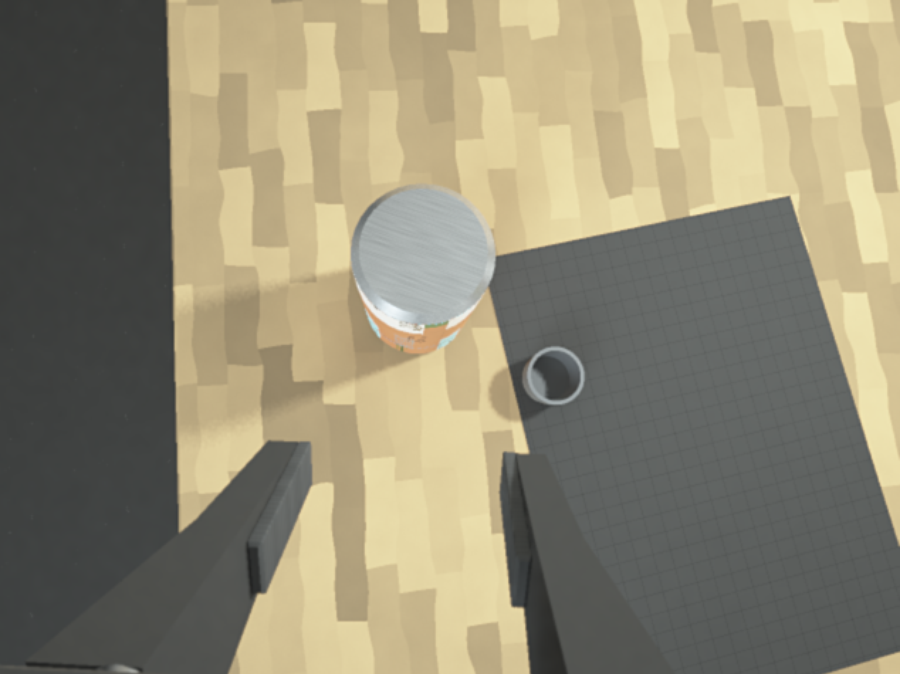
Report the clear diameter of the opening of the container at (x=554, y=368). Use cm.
3

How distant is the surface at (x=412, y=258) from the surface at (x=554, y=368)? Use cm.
16

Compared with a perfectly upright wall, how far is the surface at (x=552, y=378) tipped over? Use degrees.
90

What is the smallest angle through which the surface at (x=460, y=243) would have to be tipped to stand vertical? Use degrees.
90

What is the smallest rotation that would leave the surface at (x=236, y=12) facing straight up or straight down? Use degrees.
0

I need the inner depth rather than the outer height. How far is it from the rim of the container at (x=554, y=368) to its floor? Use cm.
2

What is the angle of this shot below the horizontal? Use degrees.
81

